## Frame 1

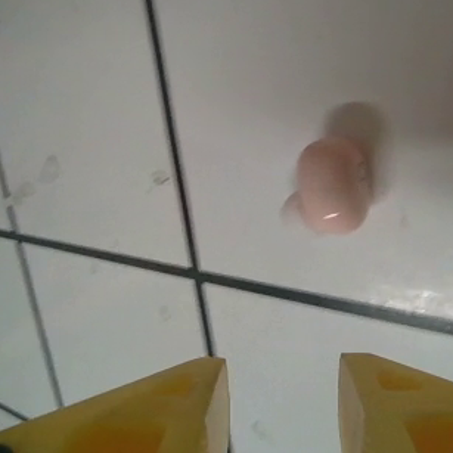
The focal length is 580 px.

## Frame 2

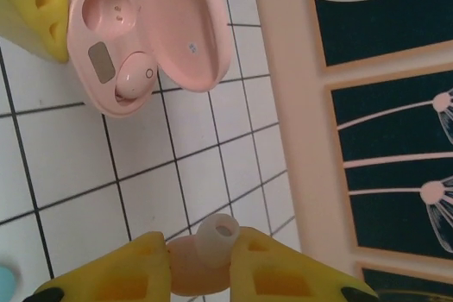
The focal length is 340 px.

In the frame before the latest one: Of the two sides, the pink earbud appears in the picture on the right.
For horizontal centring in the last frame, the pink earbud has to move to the right.
